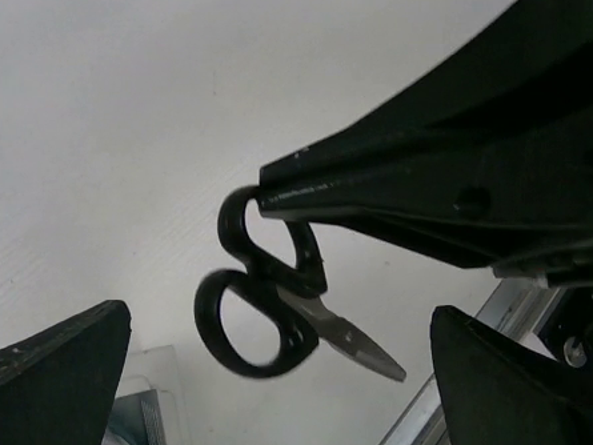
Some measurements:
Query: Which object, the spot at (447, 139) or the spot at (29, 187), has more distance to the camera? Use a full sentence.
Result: Between the spot at (447, 139) and the spot at (29, 187), the one lying at greater depth is the spot at (29, 187).
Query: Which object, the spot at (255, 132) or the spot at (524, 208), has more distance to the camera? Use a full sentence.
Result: Between the spot at (255, 132) and the spot at (524, 208), the one lying at greater depth is the spot at (255, 132).
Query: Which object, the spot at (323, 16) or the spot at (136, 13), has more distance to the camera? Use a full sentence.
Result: Between the spot at (323, 16) and the spot at (136, 13), the one lying at greater depth is the spot at (323, 16).
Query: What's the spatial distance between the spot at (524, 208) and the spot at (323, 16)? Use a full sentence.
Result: In the real scene, the spot at (524, 208) and the spot at (323, 16) are separated by 40.6 cm, point to point.
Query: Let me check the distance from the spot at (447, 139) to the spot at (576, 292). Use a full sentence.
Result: A string stretched from the spot at (447, 139) to the spot at (576, 292) would measure 43.4 cm.
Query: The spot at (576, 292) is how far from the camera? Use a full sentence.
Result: Looking through the camera, the spot at (576, 292) is about 49.3 cm away.
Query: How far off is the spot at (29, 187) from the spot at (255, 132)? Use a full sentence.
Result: The actual distance between the spot at (255, 132) and the spot at (29, 187) is close to 16.9 cm.
